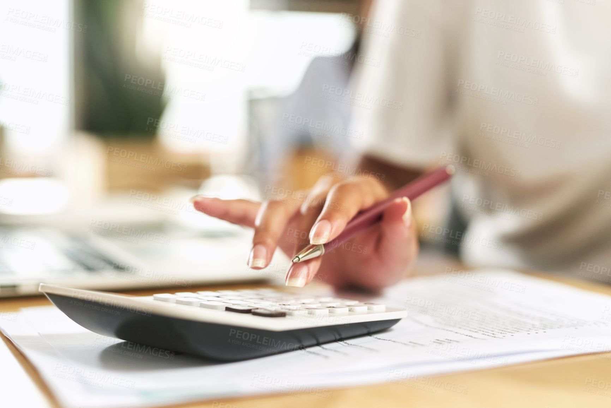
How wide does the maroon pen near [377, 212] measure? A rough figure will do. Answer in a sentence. I'd say 1 cm.
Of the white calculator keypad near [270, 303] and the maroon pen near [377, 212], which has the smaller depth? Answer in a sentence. Pretty sure it's the white calculator keypad.
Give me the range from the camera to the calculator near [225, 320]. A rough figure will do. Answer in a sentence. It's roughly 32 cm from the lens.
